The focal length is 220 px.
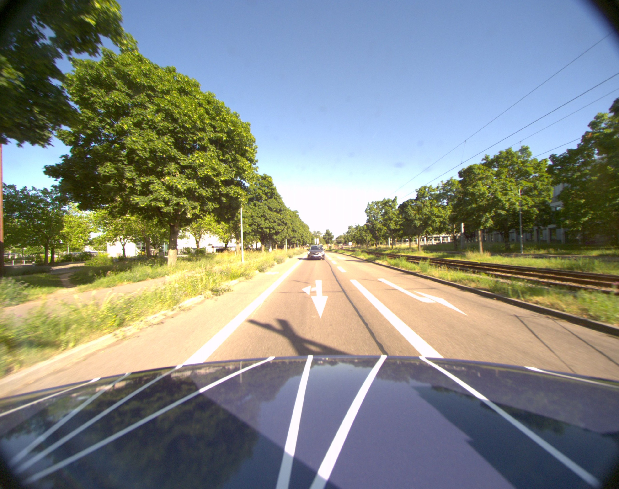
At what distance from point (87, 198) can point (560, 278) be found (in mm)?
25123

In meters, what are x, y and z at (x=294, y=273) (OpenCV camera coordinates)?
(-0.98, 1.58, 13.17)

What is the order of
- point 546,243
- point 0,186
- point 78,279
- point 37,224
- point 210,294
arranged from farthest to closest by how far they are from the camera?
point 546,243 > point 37,224 > point 0,186 > point 78,279 > point 210,294

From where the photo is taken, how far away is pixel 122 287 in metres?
8.33

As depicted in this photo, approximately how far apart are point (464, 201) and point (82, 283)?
29080mm

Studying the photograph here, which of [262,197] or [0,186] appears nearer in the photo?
[0,186]

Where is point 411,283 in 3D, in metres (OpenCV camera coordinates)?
(4.06, 1.48, 8.71)

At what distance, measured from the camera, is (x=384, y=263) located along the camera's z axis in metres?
16.3

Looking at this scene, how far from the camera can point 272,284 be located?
9511 mm

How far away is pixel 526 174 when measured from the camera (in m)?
29.5

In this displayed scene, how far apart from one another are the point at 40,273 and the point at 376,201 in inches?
2120

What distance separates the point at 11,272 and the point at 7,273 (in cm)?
18

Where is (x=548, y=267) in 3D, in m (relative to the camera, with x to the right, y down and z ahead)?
(13.43, 1.14, 12.29)

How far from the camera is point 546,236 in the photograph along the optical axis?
139 feet

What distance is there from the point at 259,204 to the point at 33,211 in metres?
26.7

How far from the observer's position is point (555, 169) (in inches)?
889

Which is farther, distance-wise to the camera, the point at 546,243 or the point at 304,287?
the point at 546,243

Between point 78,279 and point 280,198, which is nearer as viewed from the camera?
point 78,279

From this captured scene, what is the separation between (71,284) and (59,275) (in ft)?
27.1

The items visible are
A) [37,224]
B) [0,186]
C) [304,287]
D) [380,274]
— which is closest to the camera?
[304,287]

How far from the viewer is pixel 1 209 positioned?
16.0m

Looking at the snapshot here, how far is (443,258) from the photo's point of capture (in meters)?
21.8

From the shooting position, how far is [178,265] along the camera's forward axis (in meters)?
13.1
